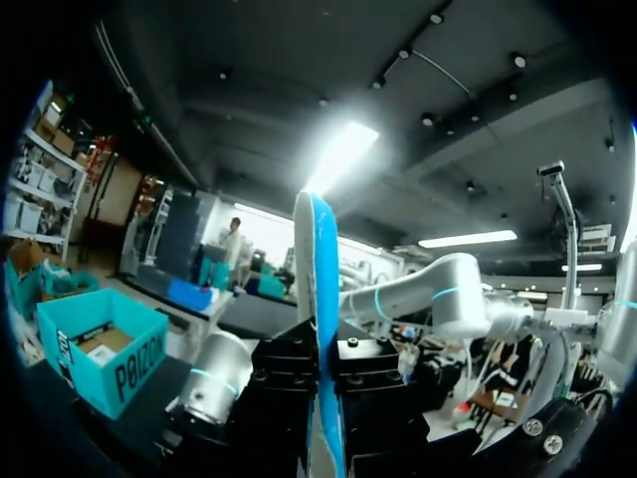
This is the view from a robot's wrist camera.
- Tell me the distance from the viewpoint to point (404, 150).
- The camera is 89.3 inches from point (404, 150).
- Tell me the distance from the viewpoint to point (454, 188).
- The camera is 104.2 inches from point (454, 188).
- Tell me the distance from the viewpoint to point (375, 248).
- The camera is 191.0 inches from point (375, 248).
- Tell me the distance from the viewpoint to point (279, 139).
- The camera is 108.2 inches from point (279, 139).
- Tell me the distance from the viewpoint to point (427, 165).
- The camera is 80.6 inches from point (427, 165).
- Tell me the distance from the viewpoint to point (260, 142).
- The camera is 114.6 inches from point (260, 142).
